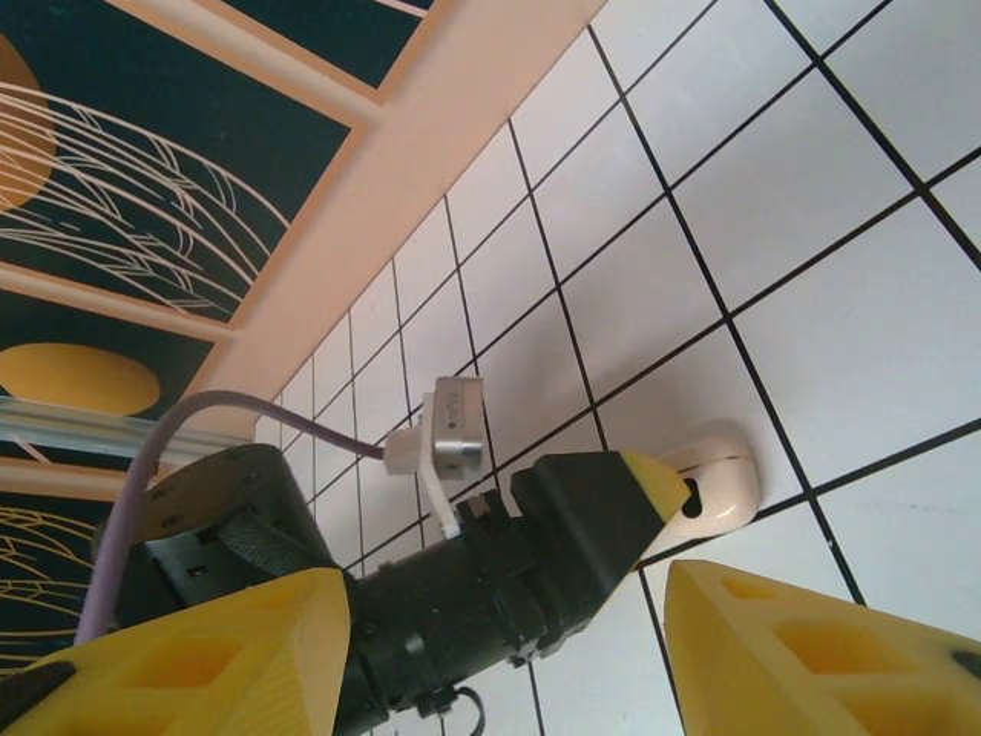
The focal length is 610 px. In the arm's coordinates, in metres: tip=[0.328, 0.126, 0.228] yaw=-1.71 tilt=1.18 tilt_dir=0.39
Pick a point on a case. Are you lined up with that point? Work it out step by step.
Case: at (724, 488)
Where the gripper would land if lowered vertically: (976, 633)
Error right in the image ≈ -0.070 m
Error up in the image ≈ 0.065 m
Image right, in the arm's axes = (cos(yaw), sin(yaw)) = (cos(-1.71), sin(-1.71)) = (-0.139, -0.990)
Image up, in the arm's axes = (-sin(yaw), cos(yaw)) = (0.990, -0.139)
Move = error right × image right + error up × image up = -0.070 × (-0.139, -0.990) + 0.065 × (0.990, -0.139) = (0.074, 0.060) m
Target = tip + move = (0.328, 0.126) + (0.074, 0.060) = (0.402, 0.186) m
Length of the move = √(0.074² + 0.060²) = 0.095 m
Lined up (within 0.02 m)? 0.095 ≥ 0.02, so no
